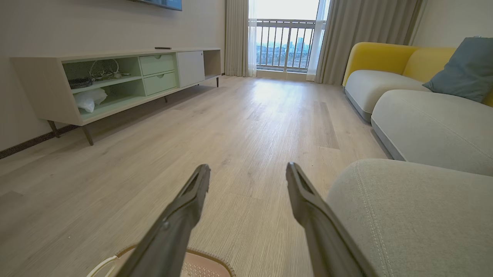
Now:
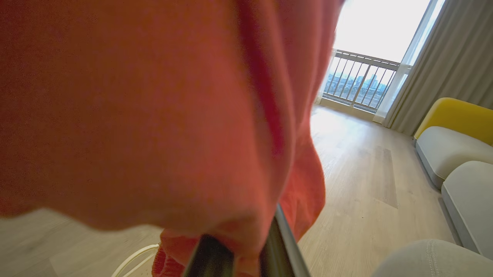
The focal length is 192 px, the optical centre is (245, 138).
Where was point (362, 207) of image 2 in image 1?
[311, 157]
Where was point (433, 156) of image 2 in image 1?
[359, 96]
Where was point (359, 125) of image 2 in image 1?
[295, 87]
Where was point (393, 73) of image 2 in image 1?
[311, 31]
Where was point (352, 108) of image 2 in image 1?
[286, 73]
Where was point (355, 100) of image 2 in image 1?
[286, 65]
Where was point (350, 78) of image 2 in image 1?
[276, 45]
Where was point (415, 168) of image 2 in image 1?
[348, 110]
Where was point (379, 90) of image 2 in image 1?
[304, 50]
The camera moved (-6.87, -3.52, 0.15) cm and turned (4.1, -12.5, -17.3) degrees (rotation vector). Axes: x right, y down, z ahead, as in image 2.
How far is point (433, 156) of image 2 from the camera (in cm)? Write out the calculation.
Same point in image 1: (359, 96)
Lens distortion: too large to triangulate
Depth ~ 154.9 cm
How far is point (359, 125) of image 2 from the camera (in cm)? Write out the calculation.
Same point in image 1: (295, 87)
Lens distortion: small
With the camera's turn undone = (295, 87) rotated by (-4.1, 12.5, 17.3) degrees = (354, 122)
Shift in x = 354 - 359 = -5 px, too small to triangulate
Depth ~ 262.4 cm
